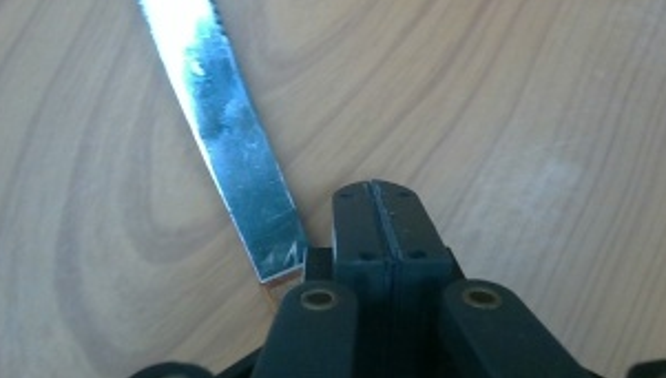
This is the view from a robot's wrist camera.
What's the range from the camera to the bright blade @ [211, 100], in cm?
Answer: 10.9
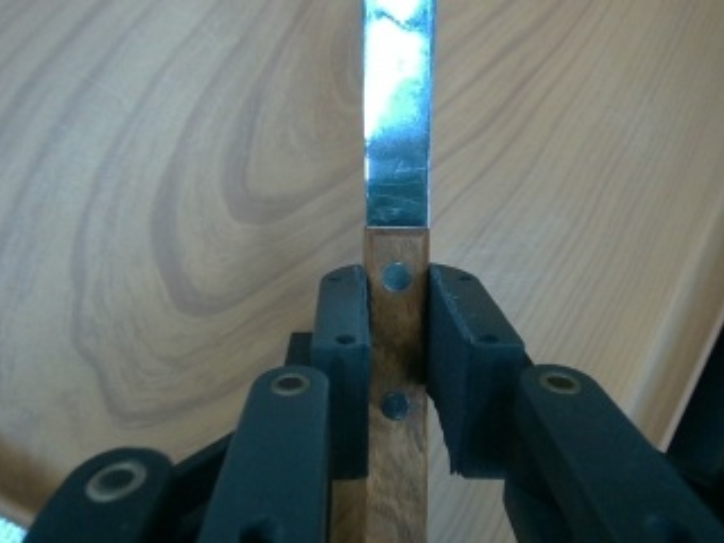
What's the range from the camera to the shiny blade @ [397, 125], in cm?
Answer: 9.0
